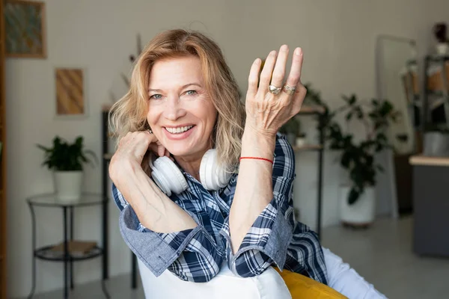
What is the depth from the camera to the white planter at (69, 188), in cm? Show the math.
Opposite edges: (68, 171), (68, 202)
Actual size across the view ≈ 20.1 cm
Apparent size = 202 - 171 = 31 px
Focal length ≈ 560 px
Depth = focal length × actual size / apparent size = 560 × 20.1 / 31 = 363.1 cm
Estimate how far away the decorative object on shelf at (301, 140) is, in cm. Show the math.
Opposite edges: (300, 133), (300, 147)
Actual size across the view ≈ 13.0 cm
Apparent size = 147 - 133 = 14 px
Depth = focal length × actual size / apparent size = 560 × 13.0 / 14 = 520.0 cm
